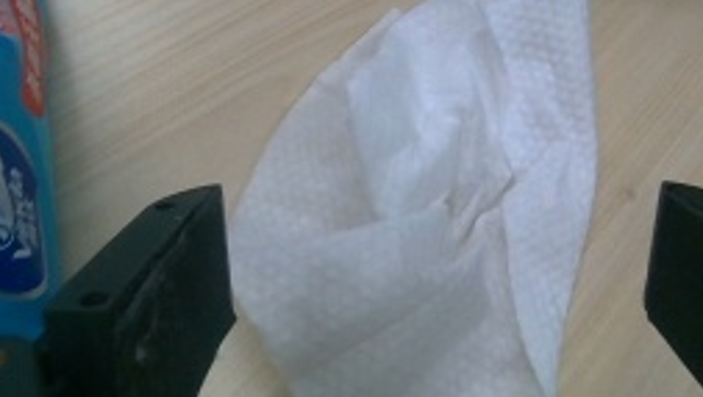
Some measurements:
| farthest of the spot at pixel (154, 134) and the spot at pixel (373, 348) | the spot at pixel (154, 134) |
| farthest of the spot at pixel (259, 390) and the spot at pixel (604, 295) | the spot at pixel (604, 295) |
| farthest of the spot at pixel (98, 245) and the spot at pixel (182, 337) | the spot at pixel (98, 245) |
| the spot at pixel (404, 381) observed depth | 14.2 centimetres |
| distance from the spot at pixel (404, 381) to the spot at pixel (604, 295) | 6.7 centimetres |
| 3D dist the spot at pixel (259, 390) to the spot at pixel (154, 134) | 8.4 centimetres |
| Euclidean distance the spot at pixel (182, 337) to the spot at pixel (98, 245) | 9.3 centimetres |
